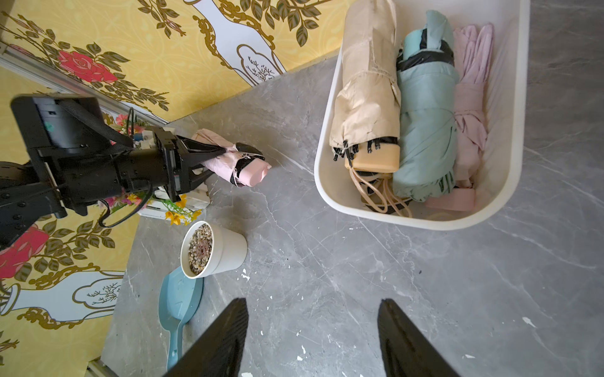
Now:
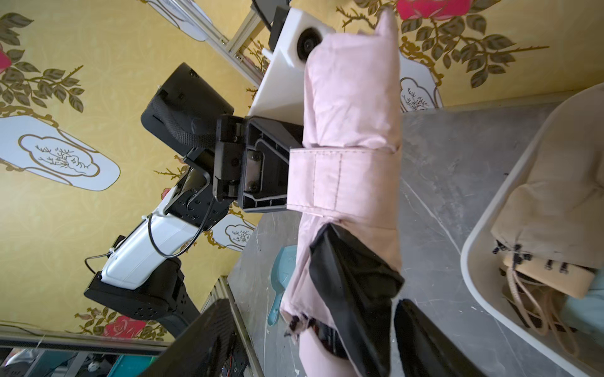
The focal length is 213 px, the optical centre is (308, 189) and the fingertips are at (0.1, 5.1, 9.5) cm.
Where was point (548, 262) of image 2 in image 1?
[368, 145]
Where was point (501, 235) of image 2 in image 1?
[333, 140]
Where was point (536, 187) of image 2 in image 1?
[346, 89]
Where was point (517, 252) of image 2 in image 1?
[347, 148]
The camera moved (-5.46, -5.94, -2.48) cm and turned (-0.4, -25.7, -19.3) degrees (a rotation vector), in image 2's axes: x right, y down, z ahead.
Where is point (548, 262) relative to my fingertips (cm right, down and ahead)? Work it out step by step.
Same point in image 1: (368, 145)
Lens distortion: small, but non-square pixels can throw off triangulation
Estimated depth ≈ 17.3 cm
Right of the camera ≈ 19.6 cm
Down from the camera ≈ 5.5 cm
From the fingertips = (right, down, depth) − fingertips = (19.6, 5.5, 17.3) − (0.1, 5.1, 9.5) = (19.5, 0.4, 7.8) cm
Between the fingers? no
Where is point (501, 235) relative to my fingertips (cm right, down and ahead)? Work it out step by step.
Same point in image 1: (333, 140)
Lens distortion: small, but non-square pixels can throw off triangulation
Estimated depth ≈ 19.2 cm
Right of the camera ≈ 17.4 cm
Down from the camera ≈ 3.9 cm
From the fingertips = (right, down, depth) − fingertips = (17.4, 3.9, 19.2) − (0.1, 5.1, 9.5) = (17.3, -1.2, 9.7) cm
Between the fingers? no
